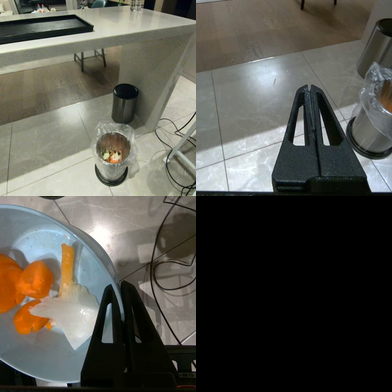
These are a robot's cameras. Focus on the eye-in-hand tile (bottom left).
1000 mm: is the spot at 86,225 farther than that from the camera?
no
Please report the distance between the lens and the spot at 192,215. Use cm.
56.0
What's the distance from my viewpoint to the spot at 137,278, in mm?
671
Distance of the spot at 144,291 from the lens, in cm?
67.5
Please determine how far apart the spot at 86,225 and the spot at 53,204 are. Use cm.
14.5
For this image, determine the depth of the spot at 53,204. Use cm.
65.5
